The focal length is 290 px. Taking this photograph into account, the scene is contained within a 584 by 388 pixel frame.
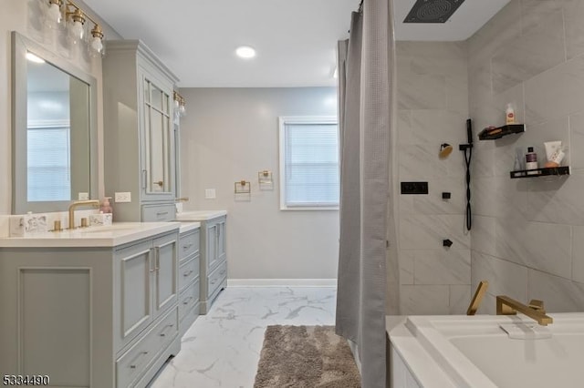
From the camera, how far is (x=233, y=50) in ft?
9.10

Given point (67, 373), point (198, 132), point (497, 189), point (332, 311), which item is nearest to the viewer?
point (67, 373)

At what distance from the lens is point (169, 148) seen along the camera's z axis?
2.74m

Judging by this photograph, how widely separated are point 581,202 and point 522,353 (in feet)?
2.91

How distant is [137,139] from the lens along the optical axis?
7.30ft

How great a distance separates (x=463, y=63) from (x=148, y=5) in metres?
2.46

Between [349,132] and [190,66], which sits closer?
[349,132]

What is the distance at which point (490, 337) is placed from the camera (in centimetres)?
115

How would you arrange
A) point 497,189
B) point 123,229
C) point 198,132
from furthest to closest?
point 198,132, point 497,189, point 123,229

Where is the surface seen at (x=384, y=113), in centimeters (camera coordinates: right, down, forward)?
(39, -34, 123)

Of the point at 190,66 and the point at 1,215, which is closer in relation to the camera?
the point at 1,215

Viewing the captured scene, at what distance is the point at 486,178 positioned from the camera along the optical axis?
2.19 m

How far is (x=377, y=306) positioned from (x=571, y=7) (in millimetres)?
1838

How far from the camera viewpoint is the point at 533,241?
1.80 meters

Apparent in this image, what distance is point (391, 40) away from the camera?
4.30 ft

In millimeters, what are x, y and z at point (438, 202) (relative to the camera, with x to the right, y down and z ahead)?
(1178, 70, 2361)

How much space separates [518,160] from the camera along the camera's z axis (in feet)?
6.07

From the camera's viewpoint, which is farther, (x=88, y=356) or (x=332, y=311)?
(x=332, y=311)

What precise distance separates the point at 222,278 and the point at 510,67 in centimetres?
331

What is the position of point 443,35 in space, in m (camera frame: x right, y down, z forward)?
(1.19, -1.25, 2.31)

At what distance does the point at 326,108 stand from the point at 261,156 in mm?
1026

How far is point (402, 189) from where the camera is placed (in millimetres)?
2361

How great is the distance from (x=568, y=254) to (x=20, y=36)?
3.15 metres
